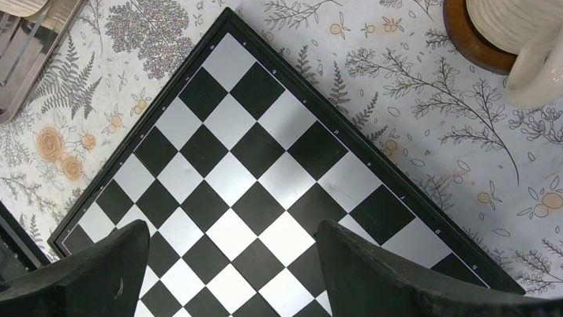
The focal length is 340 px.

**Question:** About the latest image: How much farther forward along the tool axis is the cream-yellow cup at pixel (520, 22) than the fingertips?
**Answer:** 117 millimeters

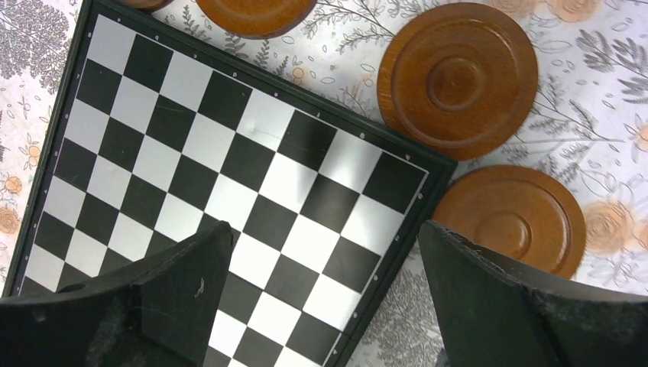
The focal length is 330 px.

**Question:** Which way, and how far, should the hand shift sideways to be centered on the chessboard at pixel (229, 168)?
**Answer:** left 76 millimeters

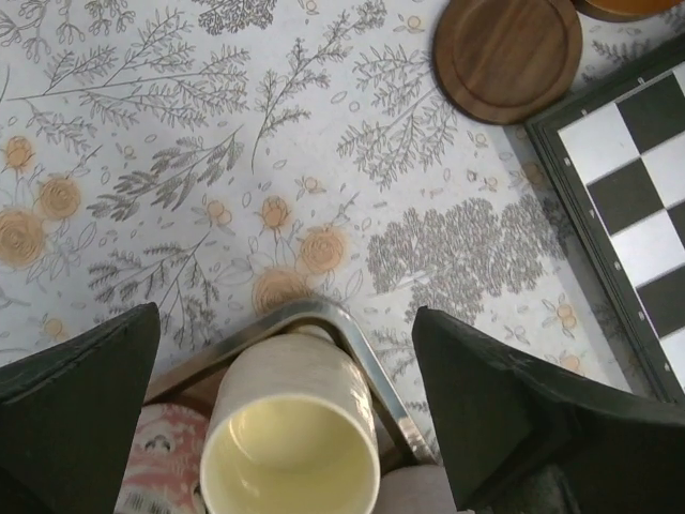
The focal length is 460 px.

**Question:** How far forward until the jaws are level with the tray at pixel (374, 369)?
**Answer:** 58 millimeters

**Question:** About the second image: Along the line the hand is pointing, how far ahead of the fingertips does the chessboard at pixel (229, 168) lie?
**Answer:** 96 millimeters

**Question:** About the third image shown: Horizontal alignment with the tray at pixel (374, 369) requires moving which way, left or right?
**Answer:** right

